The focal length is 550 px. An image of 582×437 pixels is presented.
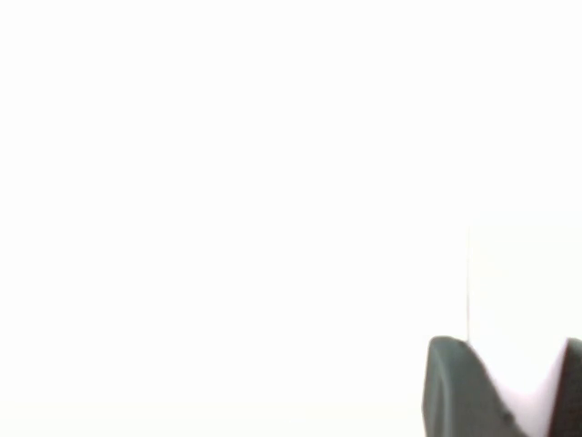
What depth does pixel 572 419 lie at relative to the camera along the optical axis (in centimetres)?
10.9

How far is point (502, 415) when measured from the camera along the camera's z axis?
8.1cm

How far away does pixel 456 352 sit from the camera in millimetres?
105
